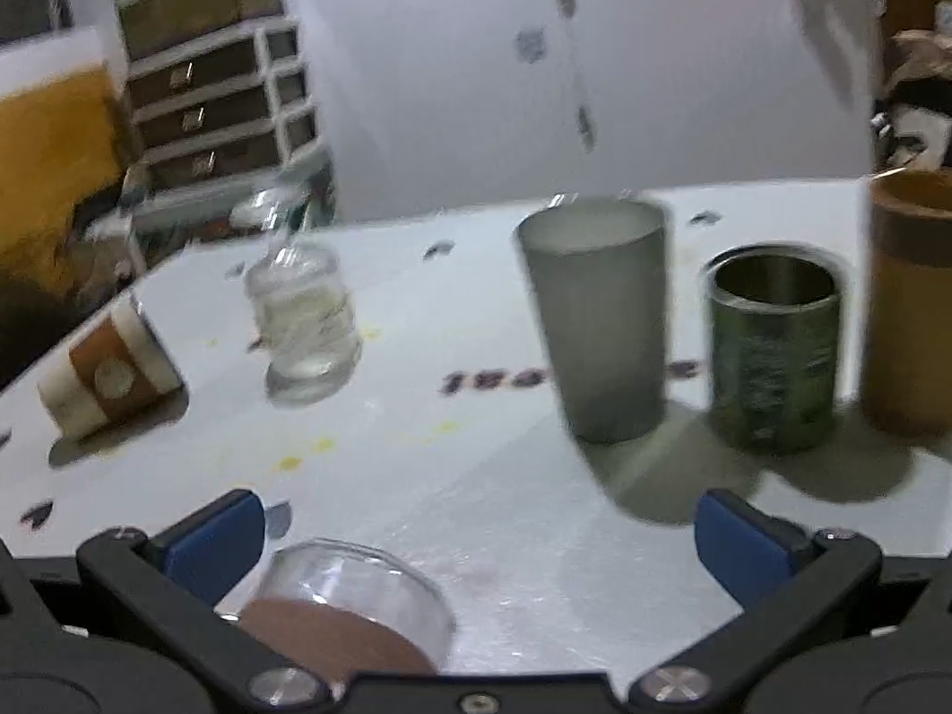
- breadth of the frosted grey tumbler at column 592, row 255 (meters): 0.061
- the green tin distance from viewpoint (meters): 0.282
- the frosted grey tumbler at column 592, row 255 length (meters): 0.128
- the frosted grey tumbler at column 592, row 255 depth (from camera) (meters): 0.288
